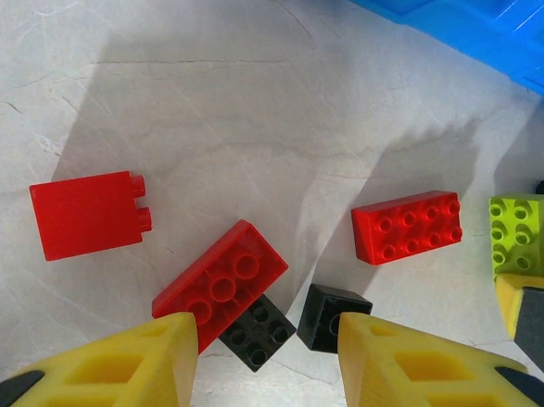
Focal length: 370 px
Q1. Pretend the robot grabs the lime brick near (x=524, y=219) and brings it to the red block near (x=237, y=268). Does the gripper carry it left or right in the frame?
A1. Left.

Q2. Would advancing the gripper 0.19 meters along its pointing direction carry the fingertips beyond the point level with the lime brick near (x=524, y=219)?
A2. Yes.

